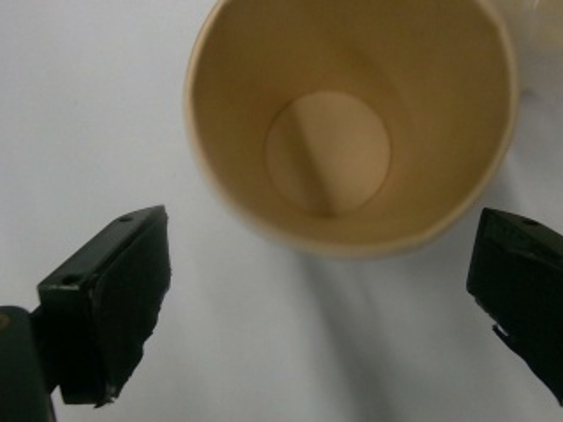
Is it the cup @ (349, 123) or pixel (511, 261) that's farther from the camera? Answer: The cup @ (349, 123)
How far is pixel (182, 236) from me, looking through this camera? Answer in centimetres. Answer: 17.2 centimetres
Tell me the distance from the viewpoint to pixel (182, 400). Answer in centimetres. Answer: 17.1 centimetres
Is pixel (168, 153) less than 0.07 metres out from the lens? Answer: No
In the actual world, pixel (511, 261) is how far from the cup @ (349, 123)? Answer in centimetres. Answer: 9.9 centimetres
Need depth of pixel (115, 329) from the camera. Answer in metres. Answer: 0.068 metres
